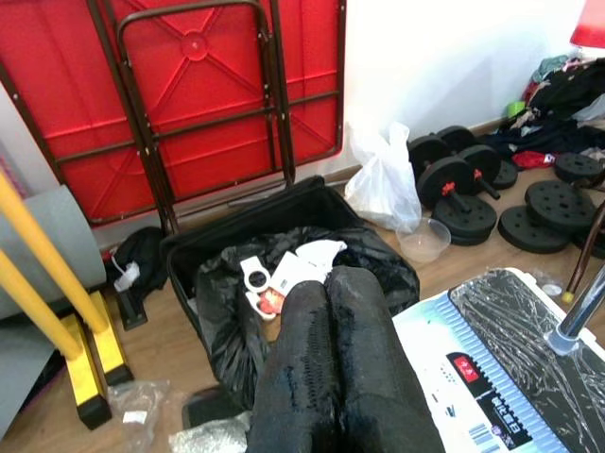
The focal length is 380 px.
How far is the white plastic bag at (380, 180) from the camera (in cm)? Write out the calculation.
Actual size ≈ 33.3 cm
Edges: (375, 131), (386, 227)
Apparent size = sqrt((386 - 375)^2 + (227 - 131)^2) = 97 px
Depth = focal length * actual size / apparent size = 380 * 33.3 / 97 = 130.5 cm
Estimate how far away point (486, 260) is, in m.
1.239
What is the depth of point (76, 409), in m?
0.940
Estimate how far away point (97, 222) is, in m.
1.105
